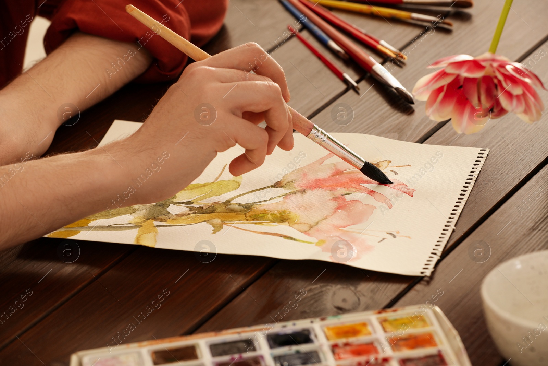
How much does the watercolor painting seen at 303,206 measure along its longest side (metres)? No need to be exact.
~0.32 metres

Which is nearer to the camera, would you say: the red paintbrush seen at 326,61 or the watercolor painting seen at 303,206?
The watercolor painting

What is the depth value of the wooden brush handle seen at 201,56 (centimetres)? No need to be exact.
~58 centimetres

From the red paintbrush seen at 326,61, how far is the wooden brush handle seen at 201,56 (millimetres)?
~159 millimetres

